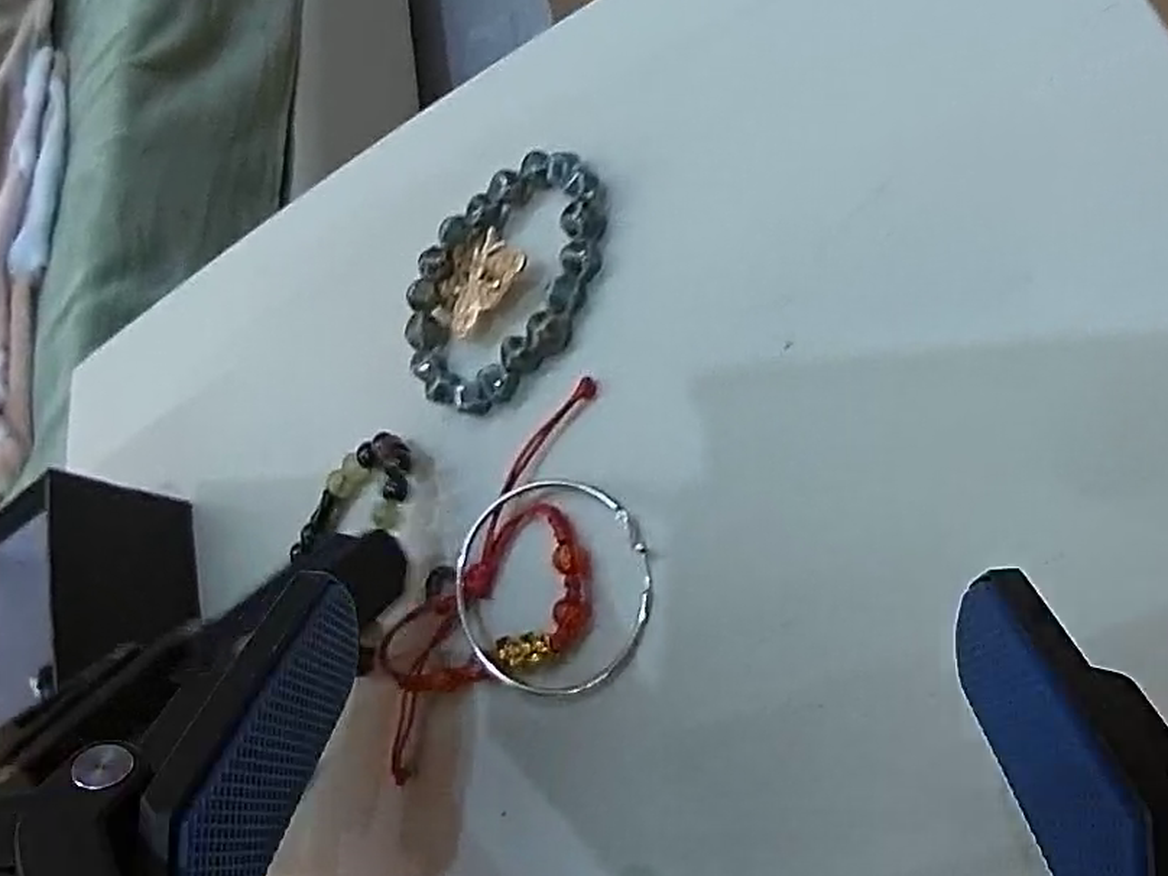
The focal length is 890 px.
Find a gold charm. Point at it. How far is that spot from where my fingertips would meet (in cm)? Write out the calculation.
Where the fingertips would meet: pixel (657, 592), depth: about 12.9 cm
Gold charm: pixel (489, 275), depth: about 23.2 cm
Ahead = object depth - fingertip depth = 23.2 - 12.9 = 10.3 cm
Right of the fingertips: about -4.3 cm
Down from the fingertips: about -5.5 cm
Straight-line distance = sqrt(ahead^2 + right^2 + down^2) = sqrt(10.3^2 + (-4.3)^2 + (-5.5)^2) = 12.4 cm
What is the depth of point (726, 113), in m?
0.214
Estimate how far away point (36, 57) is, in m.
0.533
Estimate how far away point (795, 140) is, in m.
0.202
